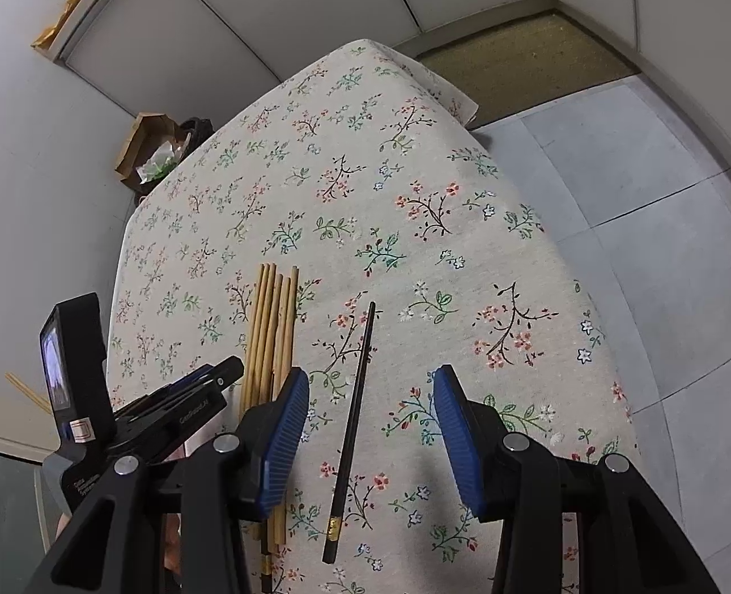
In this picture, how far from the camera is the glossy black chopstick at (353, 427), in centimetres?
23.2 centimetres

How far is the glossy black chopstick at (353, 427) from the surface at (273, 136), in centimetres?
36.4 centimetres

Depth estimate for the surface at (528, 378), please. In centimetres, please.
18.5 centimetres

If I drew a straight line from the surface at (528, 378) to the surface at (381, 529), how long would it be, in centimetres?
13.6 centimetres

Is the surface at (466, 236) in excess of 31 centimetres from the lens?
no

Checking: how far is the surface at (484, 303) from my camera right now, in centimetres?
21.6 centimetres

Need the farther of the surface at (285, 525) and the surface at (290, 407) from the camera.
the surface at (285, 525)

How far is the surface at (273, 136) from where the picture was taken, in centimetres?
40.9 centimetres

